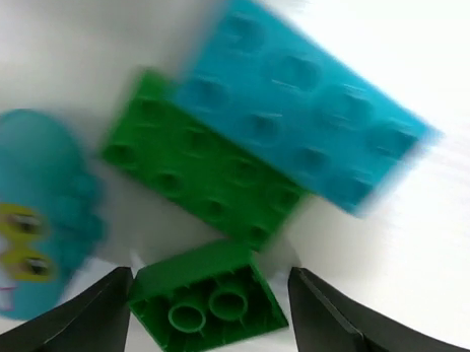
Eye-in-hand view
Knock the long teal brick located at 312,113 into the upturned dark green brick located at 208,300: which way does the upturned dark green brick located at 208,300 go on camera, right or left?
A. right B. left
B.
A vertical line sweeps across the photo from right to left. Which does it reach last, the long teal brick located at 312,113 or the upturned dark green brick located at 208,300?
A. the upturned dark green brick B. the long teal brick
A.
Would a line sliding down from the top of the photo reach the long teal brick located at 312,113 before the long green brick located at 205,173?
A. yes B. no
A.
